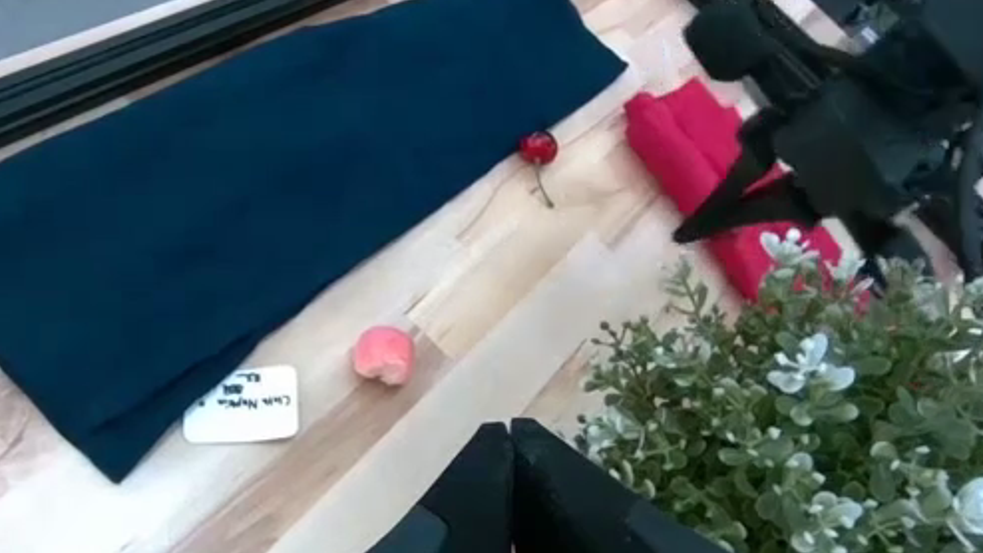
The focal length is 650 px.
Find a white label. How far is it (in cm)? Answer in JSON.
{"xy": [247, 410], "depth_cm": 29.4}
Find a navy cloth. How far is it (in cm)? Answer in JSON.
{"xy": [118, 257], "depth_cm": 29.7}
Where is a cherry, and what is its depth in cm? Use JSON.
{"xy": [540, 148], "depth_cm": 42.7}
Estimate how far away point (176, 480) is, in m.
0.27
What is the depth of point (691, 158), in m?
0.47
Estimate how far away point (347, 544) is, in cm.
28.7
